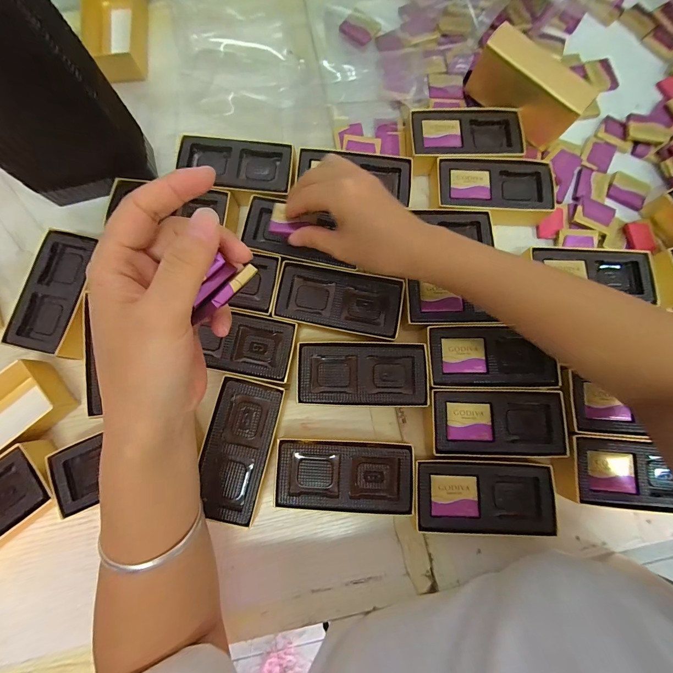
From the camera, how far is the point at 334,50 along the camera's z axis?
37.1 centimetres

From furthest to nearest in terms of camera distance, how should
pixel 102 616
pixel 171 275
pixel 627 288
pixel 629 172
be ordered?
1. pixel 629 172
2. pixel 627 288
3. pixel 102 616
4. pixel 171 275

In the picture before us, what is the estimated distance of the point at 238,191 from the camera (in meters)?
0.313

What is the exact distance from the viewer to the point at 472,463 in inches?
10.63

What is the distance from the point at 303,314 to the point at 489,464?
0.208m

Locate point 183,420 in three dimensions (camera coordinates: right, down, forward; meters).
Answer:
(-0.083, 0.046, 0.174)

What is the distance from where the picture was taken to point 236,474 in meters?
0.268

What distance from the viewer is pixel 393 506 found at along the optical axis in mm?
264

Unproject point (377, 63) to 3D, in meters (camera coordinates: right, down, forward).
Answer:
(0.047, -0.316, 0.369)

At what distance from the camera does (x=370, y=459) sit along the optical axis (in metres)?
0.273

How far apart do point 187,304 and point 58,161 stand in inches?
10.93

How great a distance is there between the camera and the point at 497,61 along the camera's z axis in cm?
31.3

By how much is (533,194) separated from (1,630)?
627 millimetres

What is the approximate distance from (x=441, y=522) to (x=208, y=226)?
0.273 m

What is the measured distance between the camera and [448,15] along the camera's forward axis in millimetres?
372

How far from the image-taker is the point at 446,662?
0.627ft

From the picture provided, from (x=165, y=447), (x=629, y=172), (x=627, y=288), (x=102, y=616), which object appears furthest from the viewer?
(x=629, y=172)

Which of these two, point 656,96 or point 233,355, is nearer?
point 233,355

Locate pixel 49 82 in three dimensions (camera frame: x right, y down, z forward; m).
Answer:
(-0.211, -0.187, 0.236)

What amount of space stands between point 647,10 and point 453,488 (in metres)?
0.616

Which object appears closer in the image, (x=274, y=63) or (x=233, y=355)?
(x=233, y=355)

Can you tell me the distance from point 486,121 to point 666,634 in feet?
1.355

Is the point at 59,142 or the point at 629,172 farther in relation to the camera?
the point at 629,172
